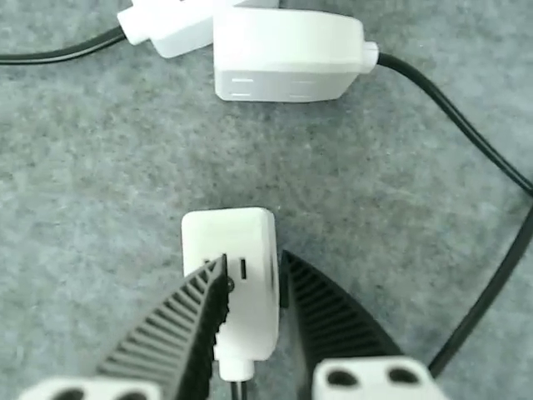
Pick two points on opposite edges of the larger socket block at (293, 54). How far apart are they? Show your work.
Physical size ~ 5.6 cm
Endpoints: (213, 53), (377, 57)
Size in pixels = sqrt((377 - 213)**2 + (57 - 53)**2) = 164 px
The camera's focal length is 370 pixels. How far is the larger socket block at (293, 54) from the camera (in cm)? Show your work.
Distance = focal length * physical size / size in pixels = 370 * 5.6 / 164 = 12.6 cm
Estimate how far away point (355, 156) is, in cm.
14.9
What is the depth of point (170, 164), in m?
0.143
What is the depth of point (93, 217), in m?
0.141
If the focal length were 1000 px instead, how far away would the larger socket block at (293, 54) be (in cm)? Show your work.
Distance = focal length * physical size / size in pixels = 1000 * 5.6 / 164 = 34.1 cm
